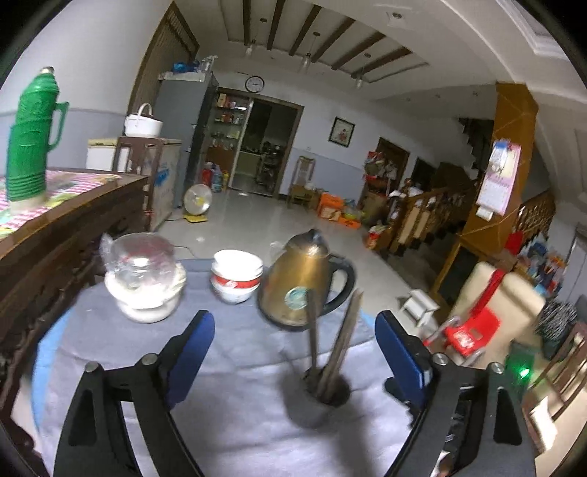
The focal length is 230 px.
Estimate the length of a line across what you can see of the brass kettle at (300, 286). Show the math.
True size ≈ 21.0 cm
Edges: (268, 318), (333, 254)
Size in the image = √((333 - 268)² + (318 - 254)²) = 91 px
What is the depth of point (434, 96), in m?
2.69
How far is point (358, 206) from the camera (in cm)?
490.7
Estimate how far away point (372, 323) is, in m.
0.64
